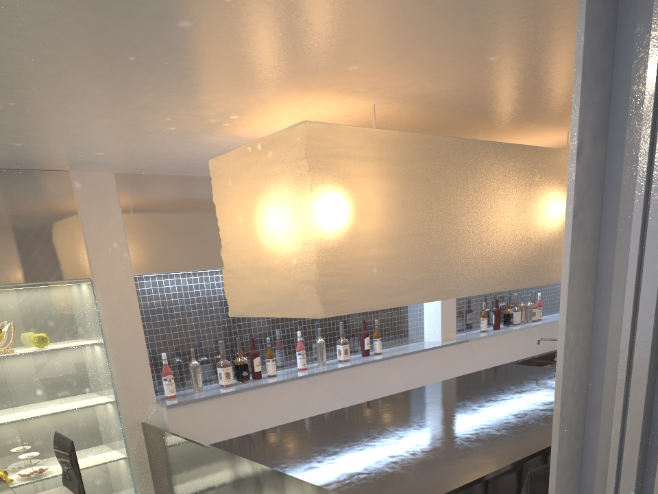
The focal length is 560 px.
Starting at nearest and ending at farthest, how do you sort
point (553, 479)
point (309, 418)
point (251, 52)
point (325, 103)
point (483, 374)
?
point (553, 479), point (251, 52), point (325, 103), point (309, 418), point (483, 374)

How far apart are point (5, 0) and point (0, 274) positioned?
1204mm

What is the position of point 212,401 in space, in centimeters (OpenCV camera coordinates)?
(-47, 58, 222)

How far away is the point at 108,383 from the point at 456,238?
1.30 meters

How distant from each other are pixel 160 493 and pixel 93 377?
51 cm

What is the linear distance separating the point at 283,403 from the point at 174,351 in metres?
0.51

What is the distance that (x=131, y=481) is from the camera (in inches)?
79.9

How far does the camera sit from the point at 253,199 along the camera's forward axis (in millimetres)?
1597

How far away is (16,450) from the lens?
1808mm

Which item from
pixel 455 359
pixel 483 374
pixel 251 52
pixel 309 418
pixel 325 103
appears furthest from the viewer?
pixel 455 359

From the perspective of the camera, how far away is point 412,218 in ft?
5.32

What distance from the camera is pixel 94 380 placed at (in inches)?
79.2

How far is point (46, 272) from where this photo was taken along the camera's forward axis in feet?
6.48

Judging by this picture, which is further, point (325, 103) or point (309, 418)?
point (309, 418)

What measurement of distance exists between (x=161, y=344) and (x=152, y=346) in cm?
4

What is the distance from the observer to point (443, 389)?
7.30ft

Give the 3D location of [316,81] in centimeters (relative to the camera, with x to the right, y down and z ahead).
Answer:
(-3, -32, 139)

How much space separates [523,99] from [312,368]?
143 cm

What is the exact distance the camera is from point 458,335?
3.45 metres

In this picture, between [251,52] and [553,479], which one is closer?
[553,479]

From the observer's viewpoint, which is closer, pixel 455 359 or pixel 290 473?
pixel 290 473

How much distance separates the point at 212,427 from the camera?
2.20 metres

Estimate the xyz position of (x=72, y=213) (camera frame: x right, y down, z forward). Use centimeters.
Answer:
(-85, -10, 206)
